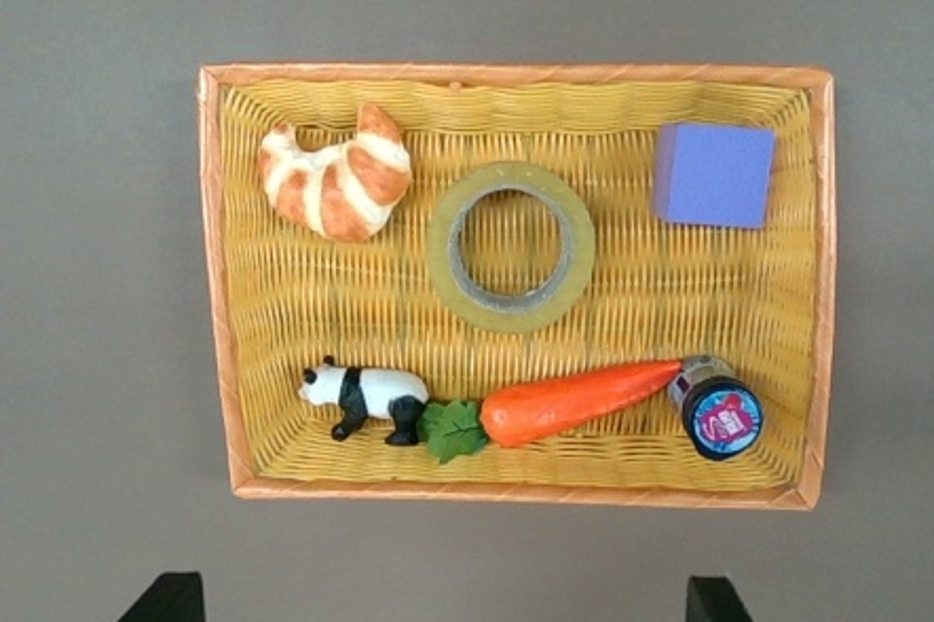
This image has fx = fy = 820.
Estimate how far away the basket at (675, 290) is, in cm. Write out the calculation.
Physical size: about 39.9 cm
Edges: (211, 283), (834, 287)
Apparent size = sqrt((834 - 211)^2 + (287 - 283)^2) = 623 px
Depth = focal length * physical size / apparent size = 820 * 39.9 / 623 = 52.5 cm
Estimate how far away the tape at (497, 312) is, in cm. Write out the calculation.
Physical size: about 11.5 cm
Edges: (511, 161), (511, 333)
Apparent size = 333 - 161 = 172 px
Depth = focal length * physical size / apparent size = 820 * 11.5 / 172 = 54.8 cm
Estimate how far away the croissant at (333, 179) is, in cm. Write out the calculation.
Physical size: about 9.7 cm
Edges: (268, 196), (409, 160)
Apparent size = sqrt((409 - 268)^2 + (196 - 160)^2) = 146 px
Depth = focal length * physical size / apparent size = 820 * 9.7 / 146 = 54.5 cm
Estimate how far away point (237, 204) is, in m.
0.55
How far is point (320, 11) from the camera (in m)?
0.56
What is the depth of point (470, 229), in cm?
58.1
